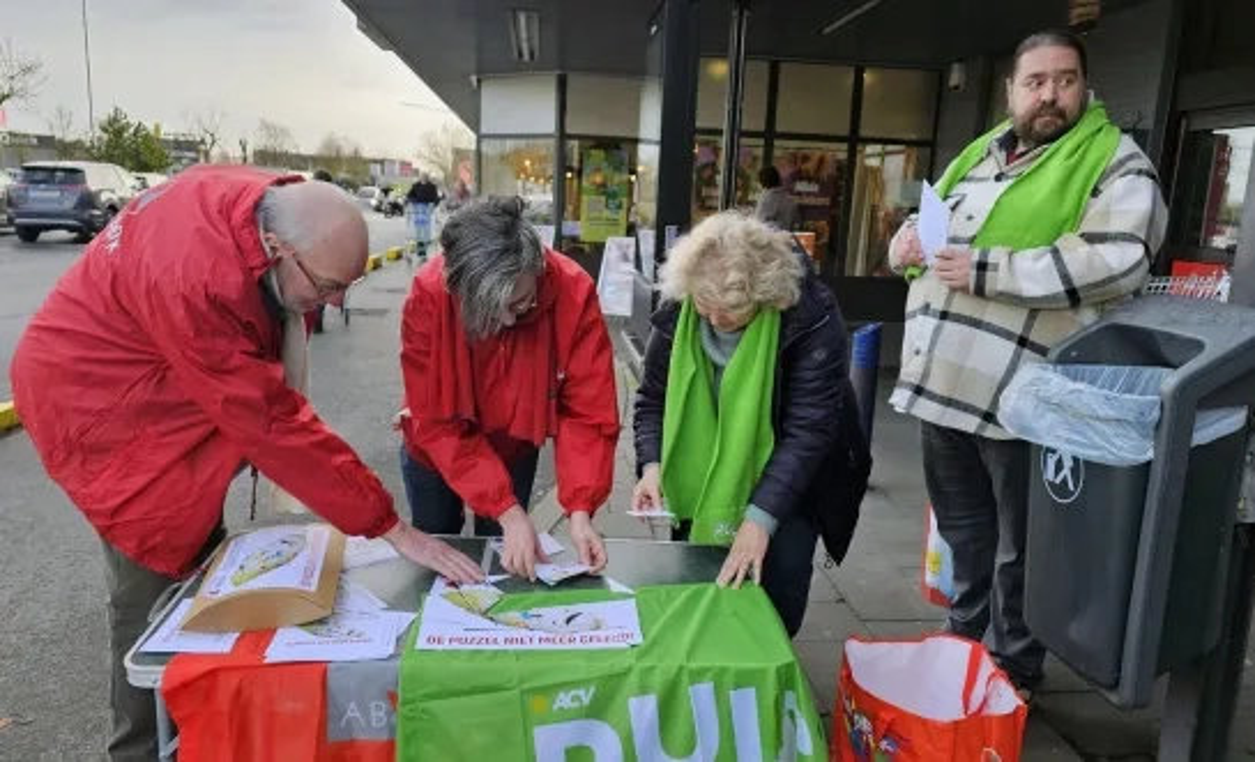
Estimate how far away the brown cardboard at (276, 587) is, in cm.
167.4
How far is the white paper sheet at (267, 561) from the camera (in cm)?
185.0
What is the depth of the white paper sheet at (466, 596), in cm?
187.4
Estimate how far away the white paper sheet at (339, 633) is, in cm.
166.0
